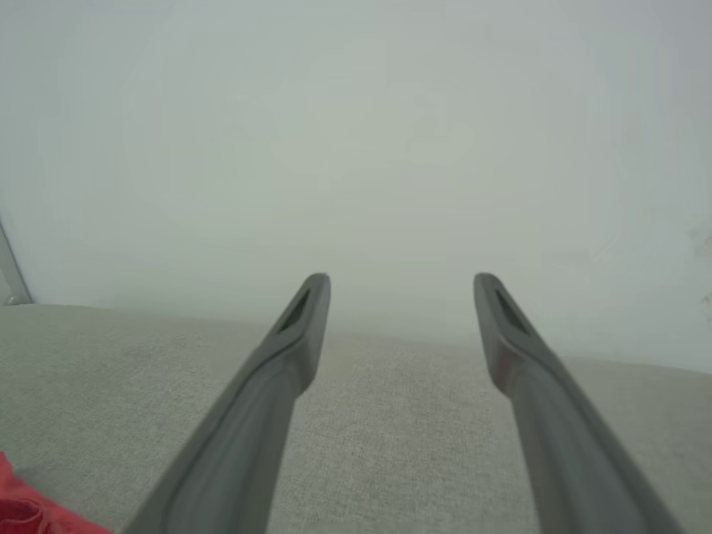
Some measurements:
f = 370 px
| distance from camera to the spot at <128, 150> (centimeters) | 70 |
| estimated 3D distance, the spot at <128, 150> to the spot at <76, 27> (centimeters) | 22 |
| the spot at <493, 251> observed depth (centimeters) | 55 |
